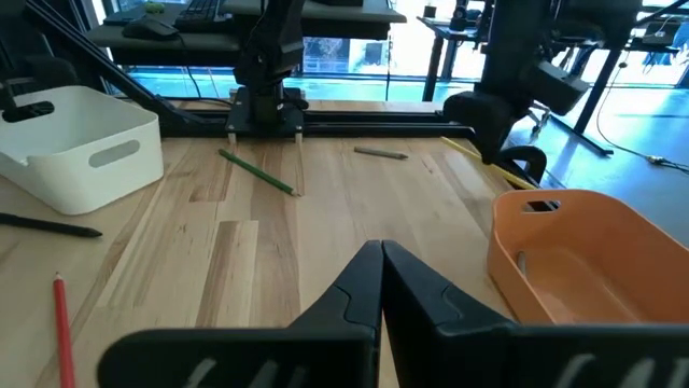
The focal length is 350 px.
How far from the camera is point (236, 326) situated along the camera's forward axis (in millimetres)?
293

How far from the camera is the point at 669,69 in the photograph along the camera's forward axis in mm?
3927

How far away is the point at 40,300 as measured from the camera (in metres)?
0.30

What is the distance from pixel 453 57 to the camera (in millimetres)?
3420

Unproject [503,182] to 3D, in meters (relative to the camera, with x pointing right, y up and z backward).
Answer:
(0.229, 0.017, -0.525)

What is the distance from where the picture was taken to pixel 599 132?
306.4 centimetres

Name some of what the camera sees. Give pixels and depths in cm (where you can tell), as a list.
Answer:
- white bin [75,146]
- green pencil [259,174]: 48.4 cm
- orange bin [587,259]: 37.9 cm

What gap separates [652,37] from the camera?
2.28 metres

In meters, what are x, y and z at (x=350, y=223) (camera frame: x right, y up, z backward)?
(-0.001, -0.035, -0.417)

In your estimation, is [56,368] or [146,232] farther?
[146,232]

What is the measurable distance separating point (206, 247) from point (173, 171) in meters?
0.17

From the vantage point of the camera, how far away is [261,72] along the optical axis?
0.52 meters

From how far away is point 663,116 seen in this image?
3485 mm

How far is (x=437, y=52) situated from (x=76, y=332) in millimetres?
2606

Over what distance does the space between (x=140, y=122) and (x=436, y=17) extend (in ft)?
8.10

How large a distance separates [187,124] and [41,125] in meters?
0.19

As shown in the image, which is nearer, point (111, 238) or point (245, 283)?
point (245, 283)

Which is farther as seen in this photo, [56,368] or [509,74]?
[509,74]
